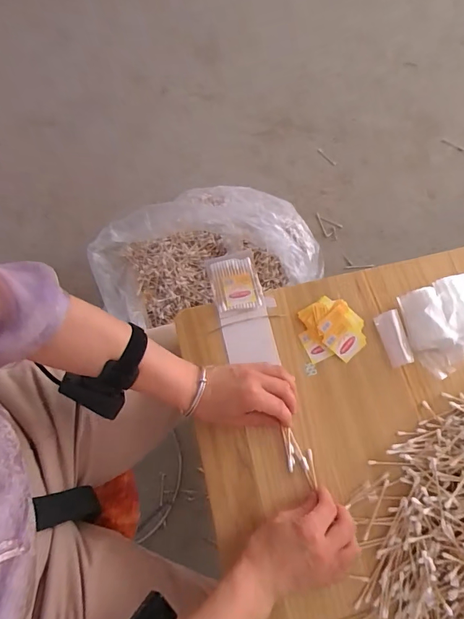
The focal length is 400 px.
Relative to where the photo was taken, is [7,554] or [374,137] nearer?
[7,554]

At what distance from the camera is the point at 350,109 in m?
1.178

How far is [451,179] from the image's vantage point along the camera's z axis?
3.672 feet

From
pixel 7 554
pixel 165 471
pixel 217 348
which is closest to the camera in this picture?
pixel 7 554

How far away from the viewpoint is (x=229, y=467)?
0.455m

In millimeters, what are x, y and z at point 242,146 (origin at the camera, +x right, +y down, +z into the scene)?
(31, -488, 1199)

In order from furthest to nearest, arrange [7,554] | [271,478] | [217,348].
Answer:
[217,348]
[271,478]
[7,554]

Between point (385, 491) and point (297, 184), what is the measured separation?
0.870 meters

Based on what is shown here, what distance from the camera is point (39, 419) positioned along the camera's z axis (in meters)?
0.449

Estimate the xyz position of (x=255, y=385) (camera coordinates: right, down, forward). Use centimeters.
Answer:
(2.4, 8.1, 42.3)

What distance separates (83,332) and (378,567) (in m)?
0.382

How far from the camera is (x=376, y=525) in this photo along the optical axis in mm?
429

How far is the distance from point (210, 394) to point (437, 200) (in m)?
0.977

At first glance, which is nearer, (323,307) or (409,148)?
(323,307)

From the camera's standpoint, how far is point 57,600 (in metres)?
0.403

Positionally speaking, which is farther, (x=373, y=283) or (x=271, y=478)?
(x=373, y=283)

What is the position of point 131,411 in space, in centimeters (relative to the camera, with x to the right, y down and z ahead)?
(-12.6, 12.7, 50.1)

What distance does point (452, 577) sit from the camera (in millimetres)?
390

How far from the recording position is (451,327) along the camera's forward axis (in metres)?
0.464

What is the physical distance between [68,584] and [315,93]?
1.290m

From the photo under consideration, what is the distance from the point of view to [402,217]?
1.098 metres

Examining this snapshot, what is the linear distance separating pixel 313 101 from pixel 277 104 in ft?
0.366
